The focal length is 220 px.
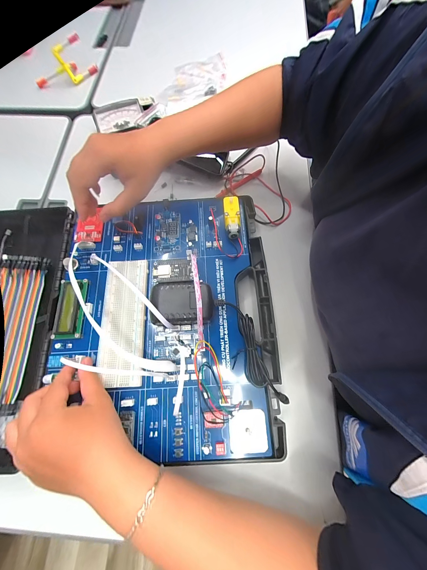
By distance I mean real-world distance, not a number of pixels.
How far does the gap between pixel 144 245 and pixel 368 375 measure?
31.0cm

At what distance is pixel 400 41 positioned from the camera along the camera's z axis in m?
0.16

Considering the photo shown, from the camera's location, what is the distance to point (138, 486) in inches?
7.13

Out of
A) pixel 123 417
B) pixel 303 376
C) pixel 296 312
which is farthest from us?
pixel 296 312

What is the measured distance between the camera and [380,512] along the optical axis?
160mm

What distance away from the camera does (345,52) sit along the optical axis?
0.649 ft

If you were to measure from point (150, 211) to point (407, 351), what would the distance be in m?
0.35

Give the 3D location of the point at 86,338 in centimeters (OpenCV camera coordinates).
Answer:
(-16.7, 7.0, 28.4)

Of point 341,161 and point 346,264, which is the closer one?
point 341,161

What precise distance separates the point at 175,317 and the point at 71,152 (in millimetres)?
541

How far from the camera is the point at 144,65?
49.4 cm

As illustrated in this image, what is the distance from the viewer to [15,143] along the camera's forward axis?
1.600ft

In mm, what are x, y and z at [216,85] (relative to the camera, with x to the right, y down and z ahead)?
(7, -432, 470)

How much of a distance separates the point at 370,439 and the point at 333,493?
14.3 centimetres

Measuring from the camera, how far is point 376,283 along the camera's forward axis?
19.5 centimetres

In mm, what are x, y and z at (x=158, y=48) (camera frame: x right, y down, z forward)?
(-112, -476, 436)

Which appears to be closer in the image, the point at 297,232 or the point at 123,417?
the point at 123,417

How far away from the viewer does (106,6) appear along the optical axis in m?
0.55

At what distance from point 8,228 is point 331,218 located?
0.48m

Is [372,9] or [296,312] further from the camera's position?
[296,312]

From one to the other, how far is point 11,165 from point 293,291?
70.2cm

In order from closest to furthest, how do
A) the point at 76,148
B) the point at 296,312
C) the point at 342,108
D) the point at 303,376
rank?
the point at 342,108, the point at 303,376, the point at 296,312, the point at 76,148

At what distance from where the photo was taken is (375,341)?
196mm
